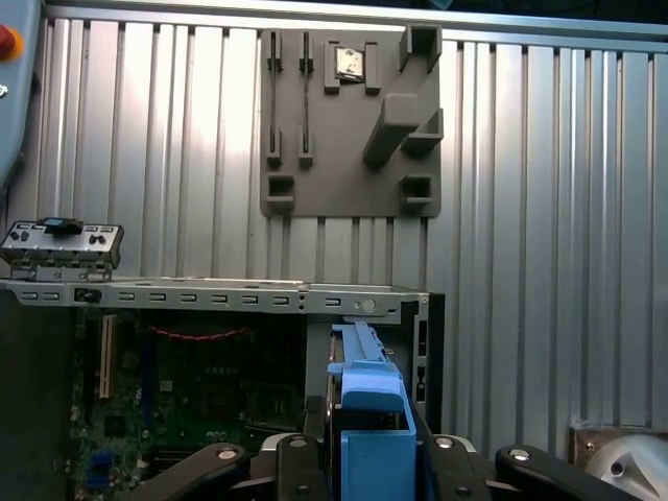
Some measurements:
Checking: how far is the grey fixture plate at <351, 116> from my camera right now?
0.471 metres.
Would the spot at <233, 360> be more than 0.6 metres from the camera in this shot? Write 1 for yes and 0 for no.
0
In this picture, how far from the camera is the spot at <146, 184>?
0.465 metres.
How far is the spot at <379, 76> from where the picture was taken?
0.468 metres.
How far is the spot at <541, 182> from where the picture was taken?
0.488 metres.
